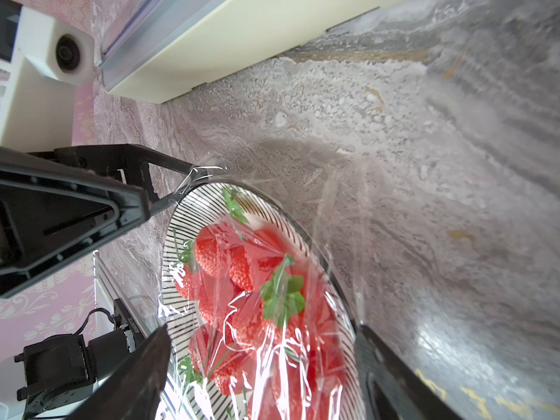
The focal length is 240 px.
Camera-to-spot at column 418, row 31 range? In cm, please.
11.4
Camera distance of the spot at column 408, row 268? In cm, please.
12.7
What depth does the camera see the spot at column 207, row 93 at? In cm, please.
21.9
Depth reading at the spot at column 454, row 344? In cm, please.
11.8
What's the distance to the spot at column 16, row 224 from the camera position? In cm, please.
10.1
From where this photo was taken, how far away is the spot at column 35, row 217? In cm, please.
10.6
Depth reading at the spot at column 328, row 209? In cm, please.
15.2
